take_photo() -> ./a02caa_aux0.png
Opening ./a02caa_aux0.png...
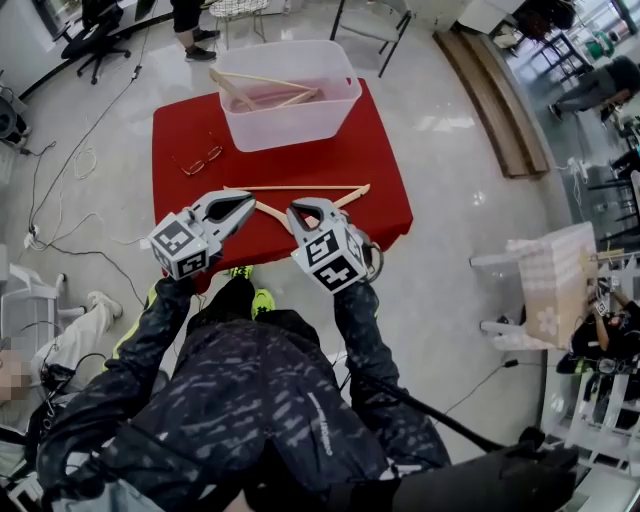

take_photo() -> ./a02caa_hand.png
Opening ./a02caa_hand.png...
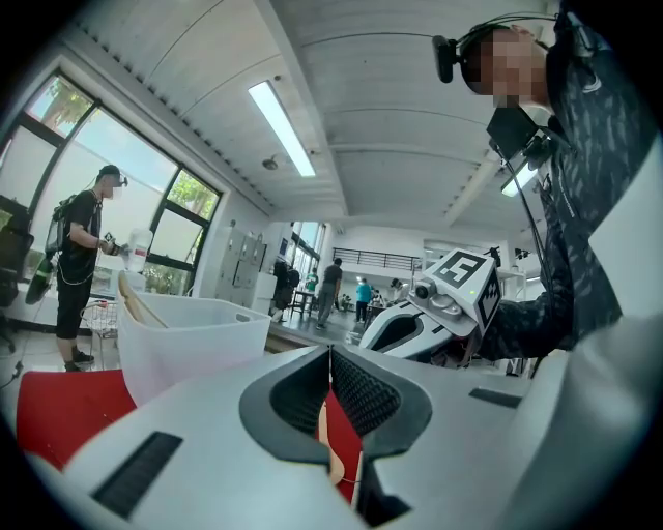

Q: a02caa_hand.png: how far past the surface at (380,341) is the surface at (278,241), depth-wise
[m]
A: 4.06
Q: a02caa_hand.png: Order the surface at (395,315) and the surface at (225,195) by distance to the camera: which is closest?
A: surface at (395,315)
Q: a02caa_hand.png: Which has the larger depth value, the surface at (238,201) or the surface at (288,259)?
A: surface at (288,259)
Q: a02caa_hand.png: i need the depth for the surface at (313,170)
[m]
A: 1.85
